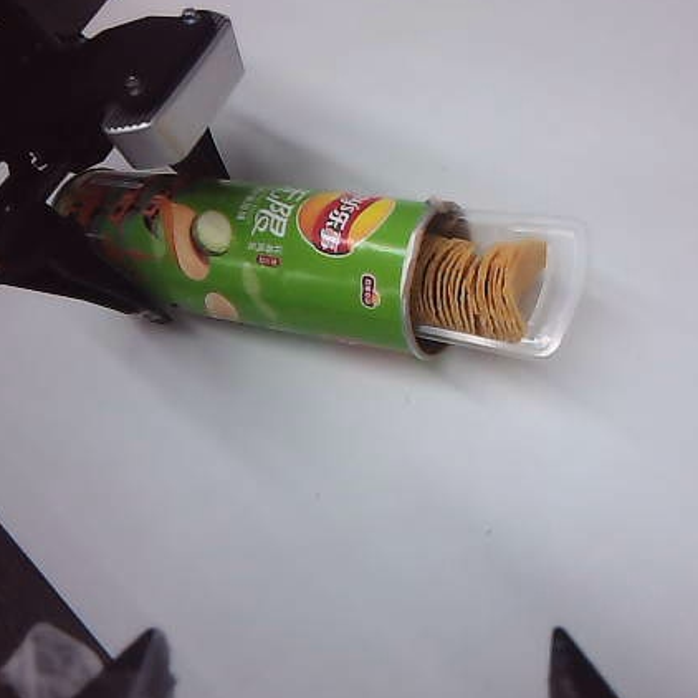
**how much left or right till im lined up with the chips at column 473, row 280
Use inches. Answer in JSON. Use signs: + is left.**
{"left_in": -0.9}

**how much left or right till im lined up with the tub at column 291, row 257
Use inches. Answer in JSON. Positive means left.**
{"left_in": 2.0}

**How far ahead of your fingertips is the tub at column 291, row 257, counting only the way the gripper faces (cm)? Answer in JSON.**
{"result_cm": 21.6}

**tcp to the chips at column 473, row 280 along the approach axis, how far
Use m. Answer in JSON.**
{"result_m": 0.195}

